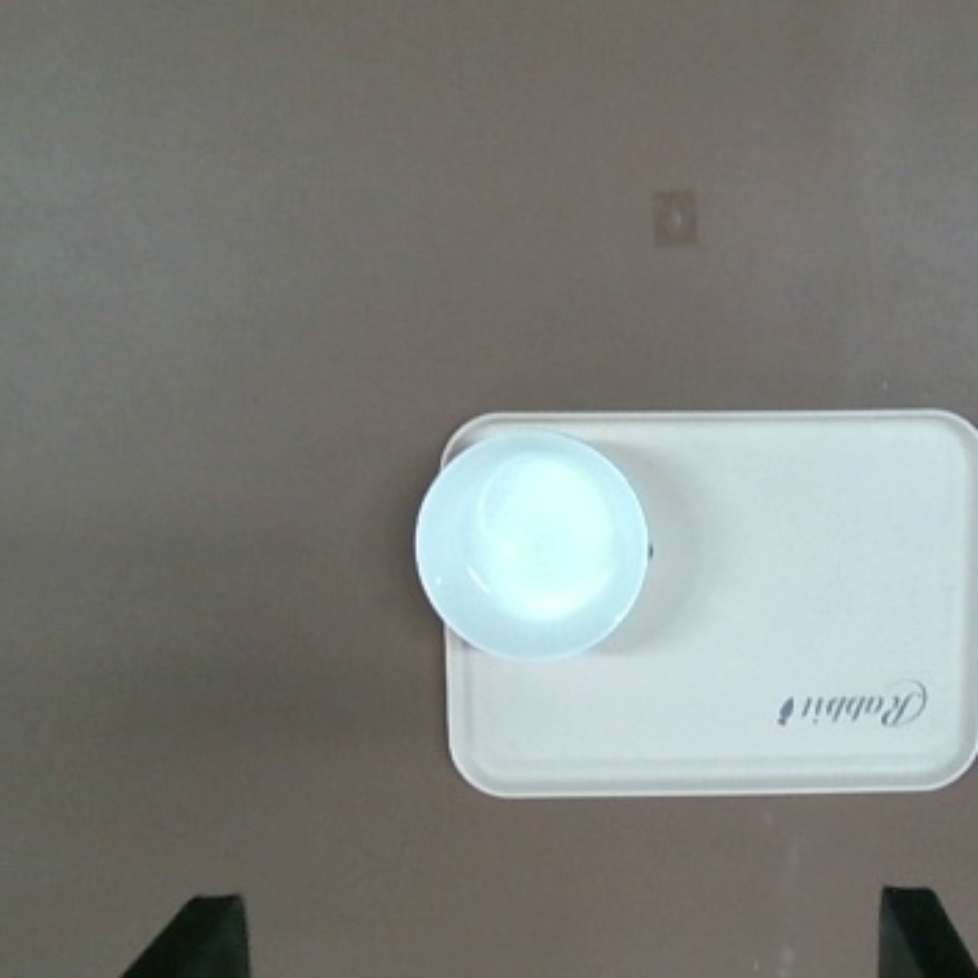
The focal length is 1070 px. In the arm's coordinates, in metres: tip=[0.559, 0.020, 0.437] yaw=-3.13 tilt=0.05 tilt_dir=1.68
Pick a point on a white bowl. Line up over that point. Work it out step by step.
White bowl: pixel (533, 544)
Where the gripper would land: (614, 519)
Gap right in the image ≈ -0.045 m
Gap up in the image ≈ -0.014 m
Image right, in the arm's axes = (cos(yaw), sin(yaw)) = (cos(-3.13), sin(-3.13)) = (-1.000, -0.012)
Image up, in the arm's axes = (-sin(yaw), cos(yaw)) = (0.012, -1.000)
Move = gap right · image right + gap up · image up = -0.045 · (-1.000, -0.012) + (-0.014) · (0.012, -1.000) = (0.045, 0.015) m
Goal = tip + move = (0.559, 0.020) + (0.045, 0.015) = (0.604, 0.035) m
Distance to move = √(0.045² + 0.015²) = 0.047 m
Lined up before the move (within 0.02 m)? 0.047 ≥ 0.02, so no
